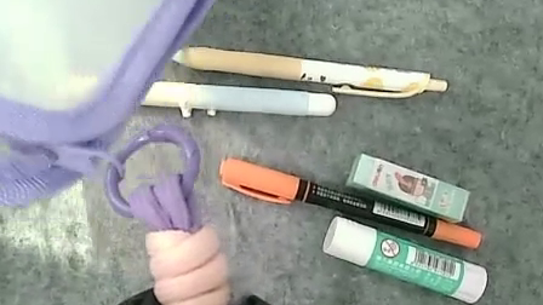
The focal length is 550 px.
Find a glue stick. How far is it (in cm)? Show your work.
Location: (405, 260)
Opposite edges: (326, 232), (484, 289)
Apparent size = sqrt((484 - 326)^2 + (289 - 232)^2) = 168 px
Physical size ≈ 8.3 cm
Distance from the camera = focal length * physical size / apparent size = 550 * 8.3 / 168 = 27.2 cm
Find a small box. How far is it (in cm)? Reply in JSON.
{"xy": [407, 186], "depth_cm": 27.1}
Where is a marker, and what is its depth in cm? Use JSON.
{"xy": [344, 201], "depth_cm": 27.7}
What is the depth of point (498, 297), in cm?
29.0
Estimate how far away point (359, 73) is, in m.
0.283
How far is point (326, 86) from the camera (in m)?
0.288
